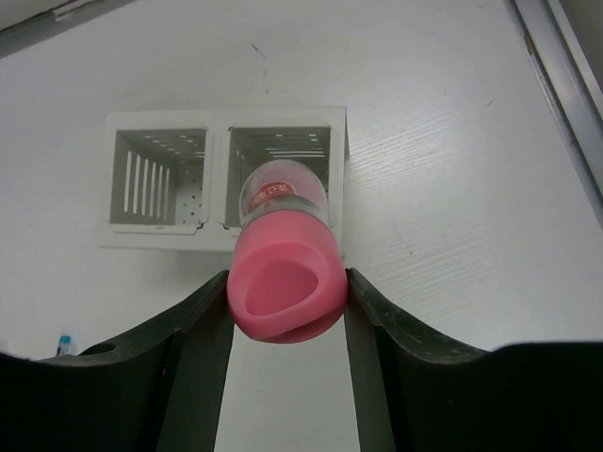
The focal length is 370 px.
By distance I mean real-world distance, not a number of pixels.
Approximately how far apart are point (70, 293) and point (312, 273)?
0.406 meters

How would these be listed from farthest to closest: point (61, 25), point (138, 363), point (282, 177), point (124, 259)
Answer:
point (61, 25), point (124, 259), point (282, 177), point (138, 363)

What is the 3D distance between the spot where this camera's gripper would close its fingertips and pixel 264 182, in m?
0.057

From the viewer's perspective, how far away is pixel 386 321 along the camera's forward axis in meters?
0.091

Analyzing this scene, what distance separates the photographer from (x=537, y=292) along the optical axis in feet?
1.172

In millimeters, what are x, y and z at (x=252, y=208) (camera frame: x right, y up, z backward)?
(-22, 9, -163)

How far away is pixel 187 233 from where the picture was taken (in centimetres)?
27.0

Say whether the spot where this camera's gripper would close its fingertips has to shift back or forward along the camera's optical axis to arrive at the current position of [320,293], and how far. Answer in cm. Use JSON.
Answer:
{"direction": "back", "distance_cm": 2.7}

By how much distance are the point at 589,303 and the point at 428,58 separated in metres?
0.290

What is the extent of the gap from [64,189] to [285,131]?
31.4cm

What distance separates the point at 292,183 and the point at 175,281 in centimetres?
27.5

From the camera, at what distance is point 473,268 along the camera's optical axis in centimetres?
36.7

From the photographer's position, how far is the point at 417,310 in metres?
0.369

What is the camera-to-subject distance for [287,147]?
302 mm

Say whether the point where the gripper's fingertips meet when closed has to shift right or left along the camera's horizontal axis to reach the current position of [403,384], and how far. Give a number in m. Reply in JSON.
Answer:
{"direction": "right", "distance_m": 0.021}

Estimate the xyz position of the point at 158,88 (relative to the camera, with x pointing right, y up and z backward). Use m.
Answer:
(-0.168, 0.164, -0.430)

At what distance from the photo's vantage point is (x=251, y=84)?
41.4cm

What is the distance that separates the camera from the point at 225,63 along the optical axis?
421 millimetres

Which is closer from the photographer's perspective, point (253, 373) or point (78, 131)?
point (253, 373)

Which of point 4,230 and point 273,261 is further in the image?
point 4,230

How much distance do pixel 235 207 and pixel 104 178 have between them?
10.5 centimetres

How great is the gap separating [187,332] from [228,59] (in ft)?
1.324

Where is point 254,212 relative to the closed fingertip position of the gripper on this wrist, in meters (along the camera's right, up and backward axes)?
(-0.015, 0.026, -0.004)

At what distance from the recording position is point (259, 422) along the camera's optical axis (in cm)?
38.0

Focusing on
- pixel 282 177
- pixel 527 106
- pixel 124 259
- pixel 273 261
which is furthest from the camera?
pixel 124 259

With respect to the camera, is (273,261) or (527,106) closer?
(273,261)

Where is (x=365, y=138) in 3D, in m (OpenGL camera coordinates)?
(0.065, 0.094, -0.391)
